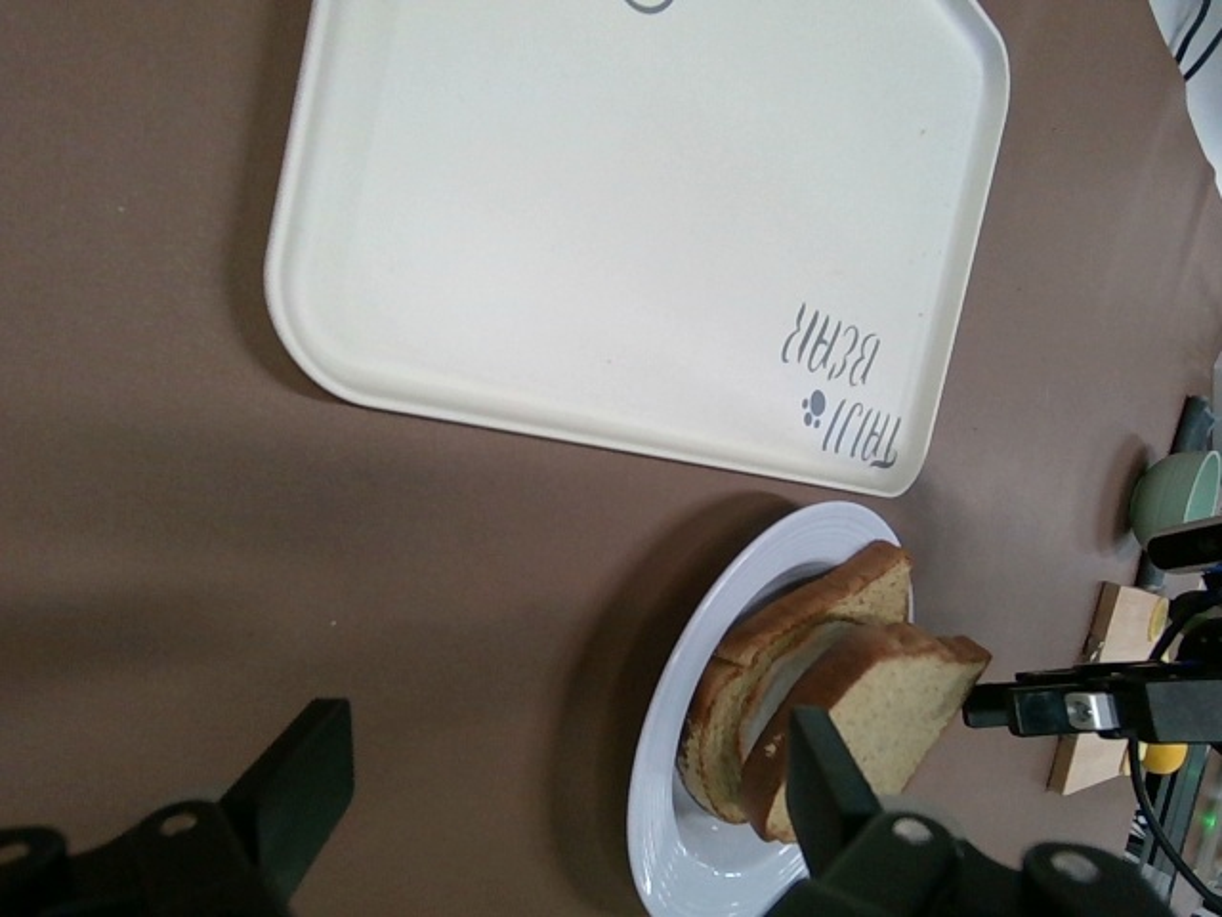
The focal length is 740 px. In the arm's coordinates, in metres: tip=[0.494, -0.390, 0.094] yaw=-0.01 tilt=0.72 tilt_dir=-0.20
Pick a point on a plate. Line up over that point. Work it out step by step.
Plate: at (697, 864)
Where the gripper would land: (381, 612)
Error right in the image ≈ 0.128 m
Error up in the image ≈ -0.154 m
Image right, in the arm's axes = (cos(yaw), sin(yaw)) = (cos(-0.01), sin(-0.01)) = (1.000, -0.010)
Image up, in the arm's axes = (-sin(yaw), cos(yaw)) = (0.010, 1.000)
Move = error right × image right + error up × image up = 0.128 × (1.000, -0.010) + (-0.154) × (0.010, 1.000) = (0.126, -0.155) m
Goal = tip + move = (0.494, -0.390) + (0.126, -0.155) = (0.620, -0.545) m
Distance to move = √(0.126² + (-0.155)²) = 0.200 m
Lined up to begin with (within 0.02 m)? 0.200 ≥ 0.02, so no
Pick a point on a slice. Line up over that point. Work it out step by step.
Slice: at (863, 591)
Where the gripper would land: (381, 612)
Error right in the image ≈ 0.219 m
Error up in the image ≈ -0.040 m (measured in the arm's xy plane; from this camera angle, the point appears above the landing spot)
Image right, in the arm's axes = (cos(yaw), sin(yaw)) = (cos(-0.01), sin(-0.01)) = (1.000, -0.010)
Image up, in the arm's axes = (-sin(yaw), cos(yaw)) = (0.010, 1.000)
Move = error right × image right + error up × image up = 0.219 × (1.000, -0.010) + (-0.040) × (0.010, 1.000) = (0.219, -0.042) m
Goal = tip + move = (0.494, -0.390) + (0.219, -0.042) = (0.713, -0.432) m
Distance to move = √(0.219² + (-0.042)²) = 0.223 m
Lined up to begin with (within 0.02 m)? 0.223 ≥ 0.02, so no
